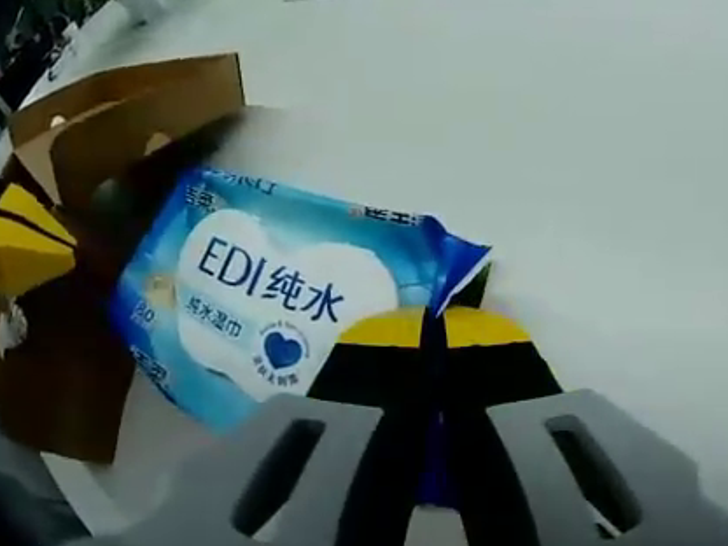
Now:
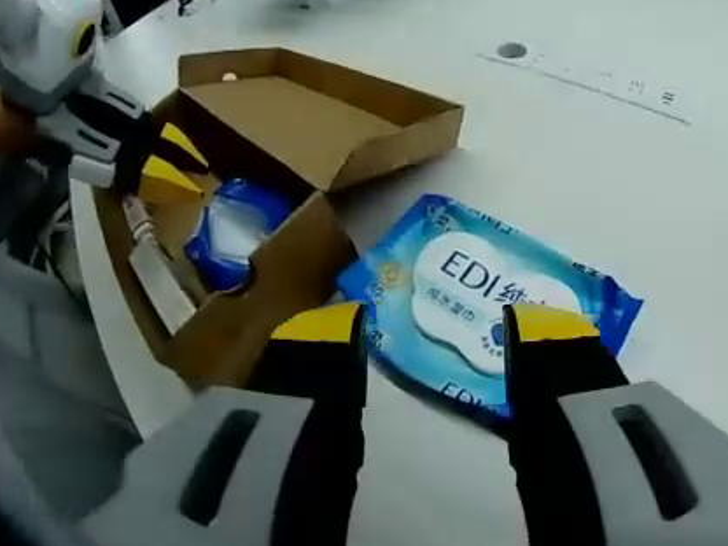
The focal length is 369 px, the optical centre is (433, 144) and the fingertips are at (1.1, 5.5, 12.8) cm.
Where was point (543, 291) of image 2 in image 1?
[329, 269]
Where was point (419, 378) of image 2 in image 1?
[214, 423]
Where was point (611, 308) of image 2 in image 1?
[439, 271]
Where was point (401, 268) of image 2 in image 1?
[166, 278]
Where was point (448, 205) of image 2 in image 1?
[206, 179]
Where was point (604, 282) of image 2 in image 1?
[424, 228]
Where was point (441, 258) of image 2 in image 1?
[200, 252]
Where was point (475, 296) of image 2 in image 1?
[238, 297]
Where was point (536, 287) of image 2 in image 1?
[317, 265]
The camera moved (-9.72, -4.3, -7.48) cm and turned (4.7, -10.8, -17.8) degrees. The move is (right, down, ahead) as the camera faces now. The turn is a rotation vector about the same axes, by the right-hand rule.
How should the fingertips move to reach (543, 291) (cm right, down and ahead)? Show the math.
Match in image 1: (329, 269)
Lens distortion: too large to triangulate
Depth by eye ≈ 20.7 cm
Right of the camera ≈ 6.8 cm
Down from the camera ≈ 9.1 cm
From the fingertips = (right, down, depth) - fingertips = (6.8, 9.1, 20.7) - (1.1, 5.5, 12.8) = (5.7, 3.6, 7.9) cm
Between the fingers? no
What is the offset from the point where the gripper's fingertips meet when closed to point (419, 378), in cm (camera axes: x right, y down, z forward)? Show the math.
Match in image 1: (214, 423)
Lens distortion: too large to triangulate
Depth by eye ≈ 18.0 cm
Right of the camera ≈ -0.8 cm
Down from the camera ≈ 13.4 cm
From the fingertips = (right, down, depth) - fingertips = (-0.8, 13.4, 18.0) - (1.1, 5.5, 12.8) = (-1.9, 7.9, 5.2) cm
Between the fingers? no
